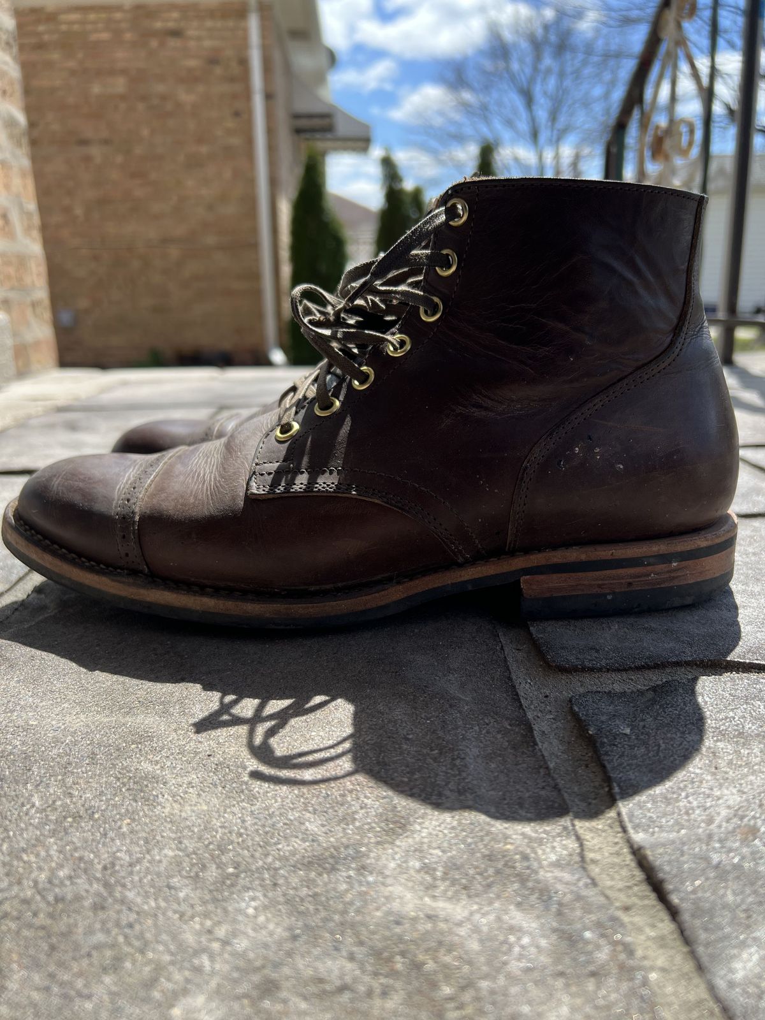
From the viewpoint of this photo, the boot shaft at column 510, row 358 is 38 centimeters away.
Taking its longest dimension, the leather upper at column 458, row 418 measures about 27 centimeters.
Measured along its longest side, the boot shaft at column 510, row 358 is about 21 centimeters.
